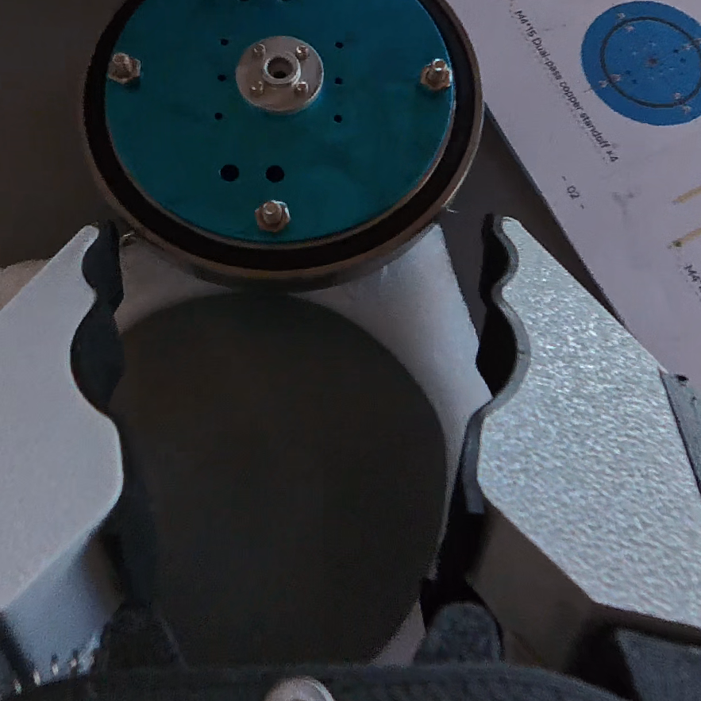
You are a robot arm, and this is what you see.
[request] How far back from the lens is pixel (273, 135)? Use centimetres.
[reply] 13.7 centimeters.
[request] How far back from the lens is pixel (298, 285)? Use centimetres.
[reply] 13.7 centimeters.
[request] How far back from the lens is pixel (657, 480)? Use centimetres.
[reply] 7.9 centimeters.
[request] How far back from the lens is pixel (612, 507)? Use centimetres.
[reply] 7.6 centimeters.
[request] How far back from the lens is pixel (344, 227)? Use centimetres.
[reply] 13.4 centimeters.
